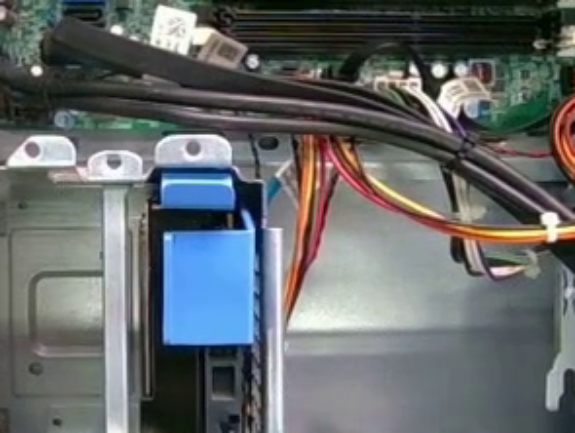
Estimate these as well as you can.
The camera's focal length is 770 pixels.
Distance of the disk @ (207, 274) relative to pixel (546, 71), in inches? Estimated: 8.5 in.
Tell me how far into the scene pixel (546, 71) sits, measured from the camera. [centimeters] The depth is 33.3 cm.
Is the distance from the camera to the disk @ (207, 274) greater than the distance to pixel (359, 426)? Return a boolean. false
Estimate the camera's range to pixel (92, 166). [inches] 6.6 in from the camera.
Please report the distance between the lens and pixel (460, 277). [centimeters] I'd say 34.8 cm.
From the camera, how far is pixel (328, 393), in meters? About 0.339 m.
